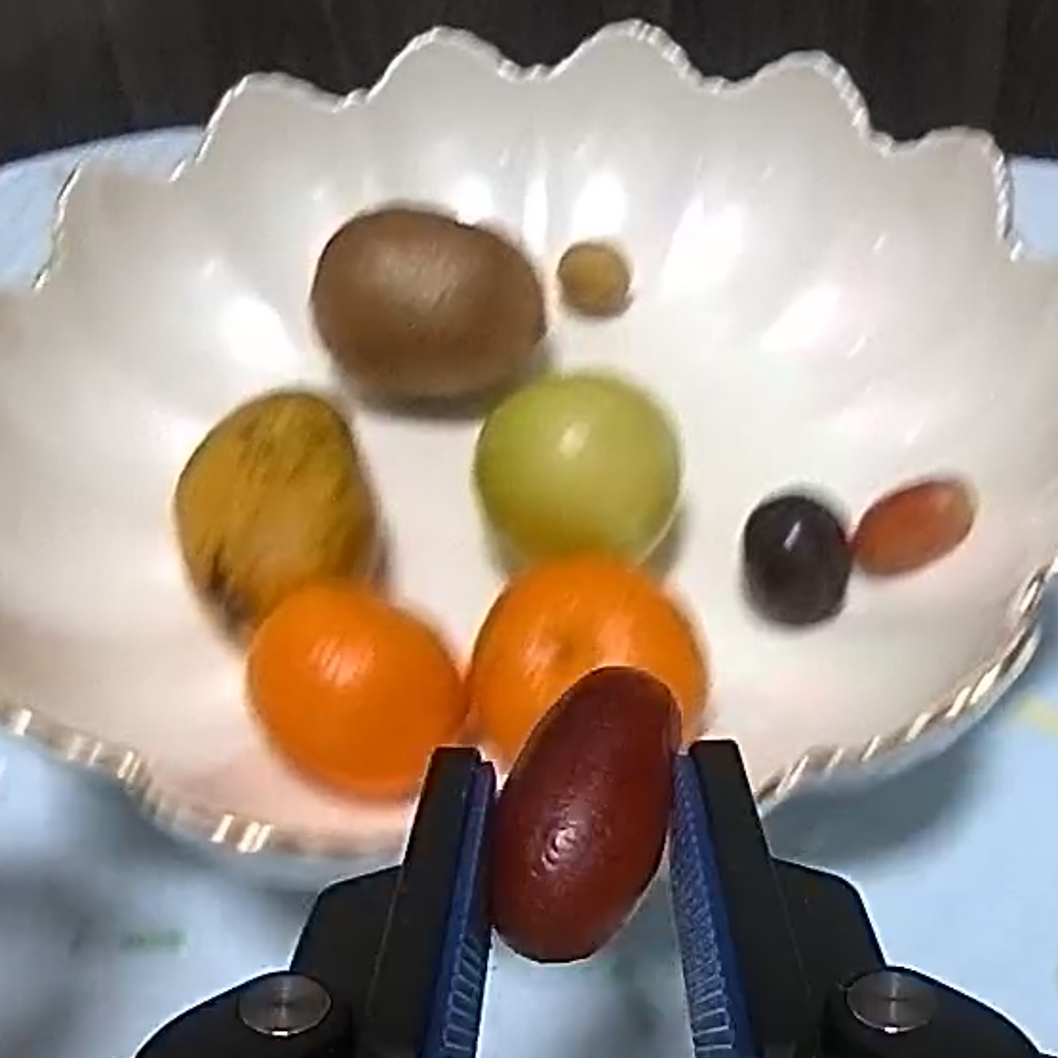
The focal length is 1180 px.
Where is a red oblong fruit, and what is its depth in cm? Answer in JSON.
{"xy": [577, 840], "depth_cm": 10.8}
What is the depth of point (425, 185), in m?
0.361
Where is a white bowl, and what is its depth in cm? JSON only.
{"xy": [842, 316], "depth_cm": 32.3}
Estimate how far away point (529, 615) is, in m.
0.222
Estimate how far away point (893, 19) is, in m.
0.521
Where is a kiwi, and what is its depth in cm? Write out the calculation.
Position in the image: (419, 299)
Edge pixels: (311, 304), (543, 304)
Span in the image = 543 − 311 = 232 px
Real span ≈ 6.1 cm
Depth = focal length × real span ÷ span in the image = 1180 × 6.1 ÷ 232 = 31.0 cm
